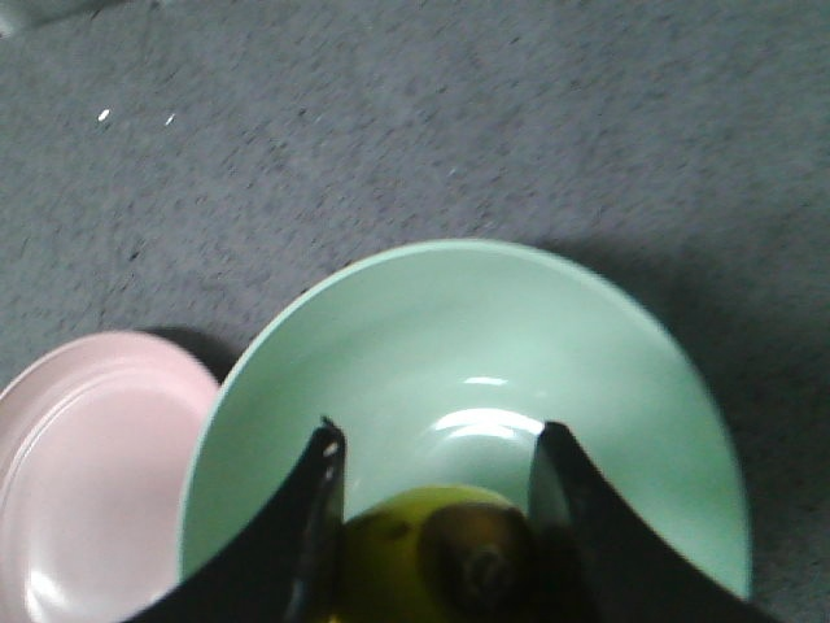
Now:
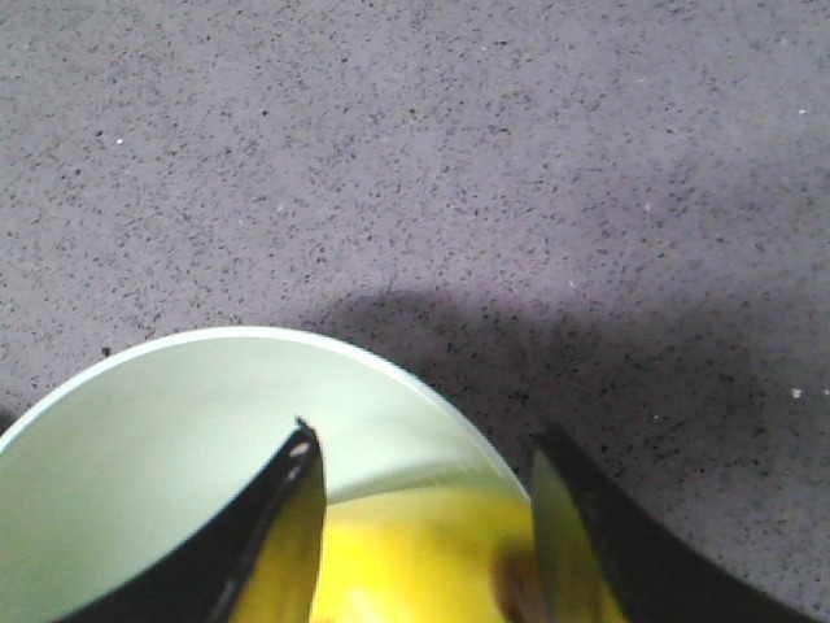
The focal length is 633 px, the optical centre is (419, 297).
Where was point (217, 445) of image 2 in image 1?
[406, 359]
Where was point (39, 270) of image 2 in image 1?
[252, 226]
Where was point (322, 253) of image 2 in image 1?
[488, 209]
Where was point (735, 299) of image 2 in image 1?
out of view
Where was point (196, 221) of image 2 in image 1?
[381, 183]
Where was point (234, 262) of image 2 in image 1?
[412, 218]
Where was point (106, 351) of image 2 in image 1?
[307, 290]
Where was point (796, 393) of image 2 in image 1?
out of view
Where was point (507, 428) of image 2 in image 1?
hidden
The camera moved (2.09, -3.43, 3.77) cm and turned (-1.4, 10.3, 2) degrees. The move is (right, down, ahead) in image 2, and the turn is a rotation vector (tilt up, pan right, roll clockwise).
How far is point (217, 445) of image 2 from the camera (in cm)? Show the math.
Same point in image 1: (406, 359)
Lens distortion: small
Without the rotation = (406, 359) rotated by (1.4, -10.3, -2) degrees = (293, 347)
Disparity in y = 347 - 445 = -98 px
Pixels from centre = 347 - 297 = 50 px
Depth = (focal length · move down - pixels from centre · move ahead) / disparity = (633 · (-3.43) - 50 · 3.77) / (-98) = (-2171.19 - 188.5) / (-98) = -2359.69 / (-98) = 24.1 cm
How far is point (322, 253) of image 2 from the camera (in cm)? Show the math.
Same point in image 1: (488, 209)
Lens distortion: small
Without the rotation = (488, 209) rotated by (1.4, -10.3, -2) degrees = (371, 193)
Disparity in y = 193 - 253 = -60 px
Pixels from centre = 193 - 297 = -104 px
Depth = (focal length · move down - pixels from centre · move ahead) / disparity = (633 · (-3.43) - (-104) · 3.77) / (-60) = (-2171.19 - (-392.08)) / (-60) = -1779.11 / (-60) = 29.7 cm
